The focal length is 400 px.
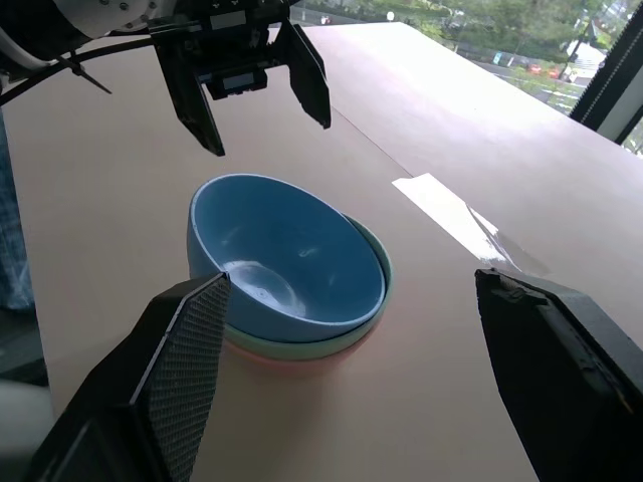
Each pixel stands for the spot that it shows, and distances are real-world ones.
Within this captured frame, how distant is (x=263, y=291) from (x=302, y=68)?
15.3cm

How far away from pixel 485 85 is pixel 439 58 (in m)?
0.118

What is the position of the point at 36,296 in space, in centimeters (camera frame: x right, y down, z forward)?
(-20.6, 4.1, 28.9)

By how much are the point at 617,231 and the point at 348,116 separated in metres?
0.371

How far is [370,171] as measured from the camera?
0.475m

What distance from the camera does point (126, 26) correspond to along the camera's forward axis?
0.244 metres

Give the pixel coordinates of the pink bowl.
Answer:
[284,364]

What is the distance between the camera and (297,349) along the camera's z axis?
0.225 metres

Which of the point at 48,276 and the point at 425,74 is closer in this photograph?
the point at 48,276

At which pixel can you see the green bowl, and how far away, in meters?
(338, 345), 0.233 meters

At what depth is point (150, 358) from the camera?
2.45 inches

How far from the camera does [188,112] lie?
21.6 centimetres

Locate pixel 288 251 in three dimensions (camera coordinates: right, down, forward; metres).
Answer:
(-0.021, 0.008, 0.305)

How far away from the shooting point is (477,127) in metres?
0.615

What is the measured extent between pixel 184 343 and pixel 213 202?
199mm

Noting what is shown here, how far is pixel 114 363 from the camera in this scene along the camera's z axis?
0.064 metres

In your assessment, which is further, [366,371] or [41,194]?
[41,194]

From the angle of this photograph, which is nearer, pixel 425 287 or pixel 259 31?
pixel 259 31

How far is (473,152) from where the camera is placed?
555 mm
